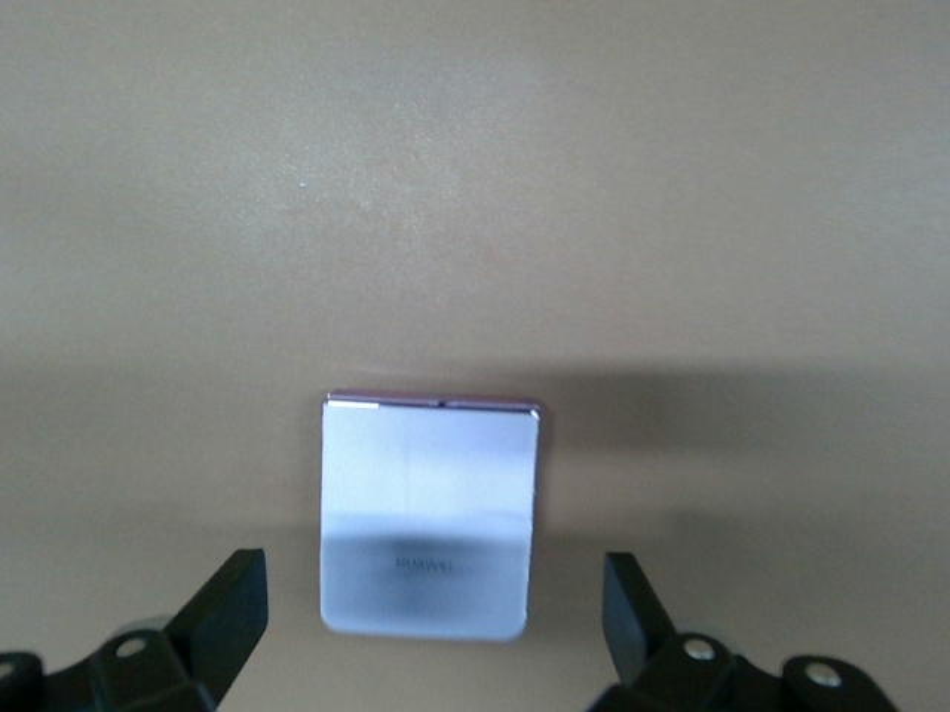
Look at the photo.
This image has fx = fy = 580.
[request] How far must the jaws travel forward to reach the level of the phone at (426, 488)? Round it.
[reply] 4 centimeters
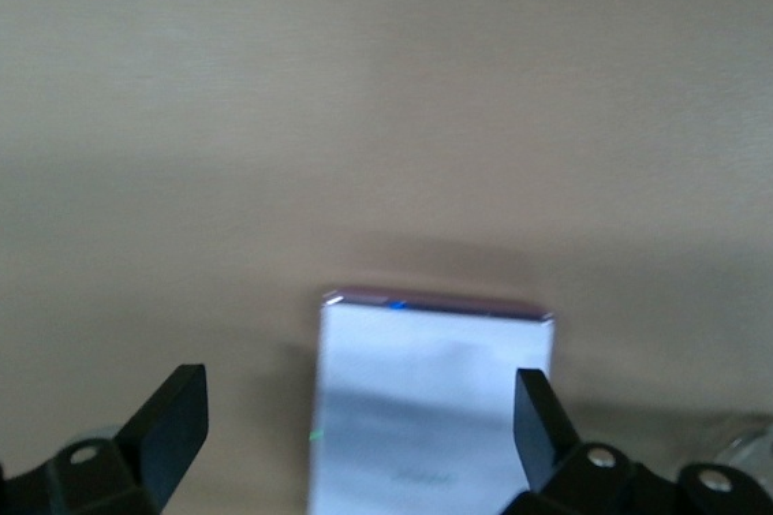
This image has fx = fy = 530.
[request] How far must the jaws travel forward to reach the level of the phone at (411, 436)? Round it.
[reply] 1 centimeter
